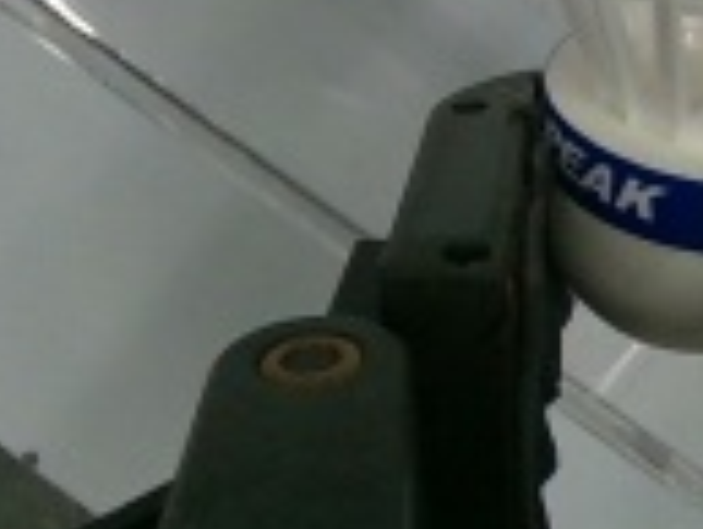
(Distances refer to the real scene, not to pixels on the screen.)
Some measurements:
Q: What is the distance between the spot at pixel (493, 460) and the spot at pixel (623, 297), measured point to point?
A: 0.020 metres.
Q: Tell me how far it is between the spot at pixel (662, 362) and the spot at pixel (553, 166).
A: 0.103 metres.
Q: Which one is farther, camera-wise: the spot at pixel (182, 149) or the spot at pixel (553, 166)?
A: The spot at pixel (182, 149).
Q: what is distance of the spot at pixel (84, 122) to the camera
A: 0.195 metres.
